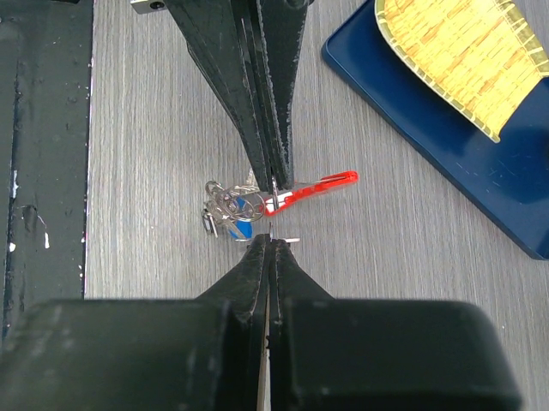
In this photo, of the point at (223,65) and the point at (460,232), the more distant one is the point at (460,232).
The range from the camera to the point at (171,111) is 33 cm.
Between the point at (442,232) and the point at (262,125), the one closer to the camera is the point at (262,125).
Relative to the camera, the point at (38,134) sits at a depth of 30 cm.
